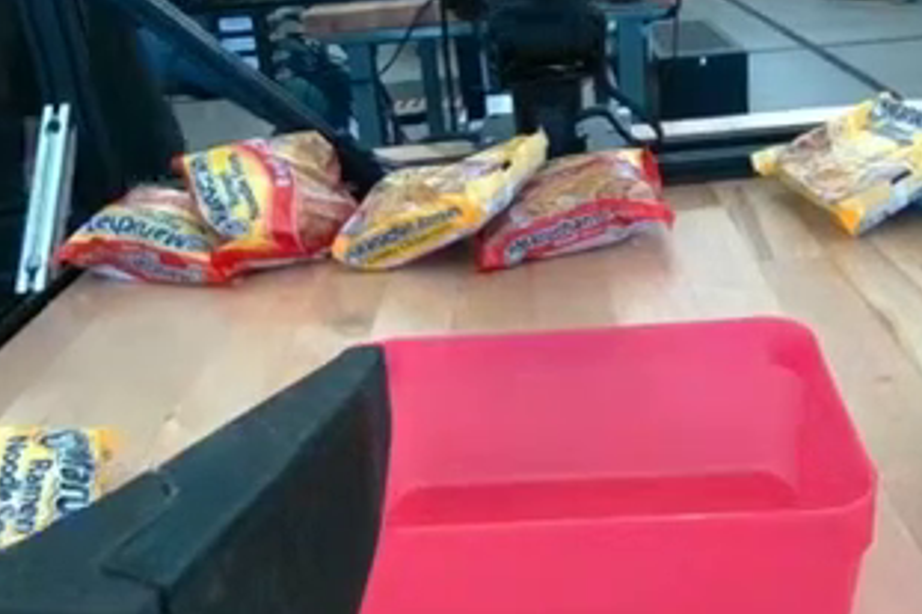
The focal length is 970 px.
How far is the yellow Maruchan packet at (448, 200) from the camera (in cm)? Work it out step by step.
Real size ≈ 13.6 cm
Endpoints: (336, 239), (532, 173)
Apparent size = √((532 - 336)² + (239 - 173)²) = 207 px
Depth = focal length × real size / apparent size = 970 × 13.6 / 207 = 63.7 cm
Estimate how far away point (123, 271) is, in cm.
65.7
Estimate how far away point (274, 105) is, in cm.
74.9
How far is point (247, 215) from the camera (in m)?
0.65
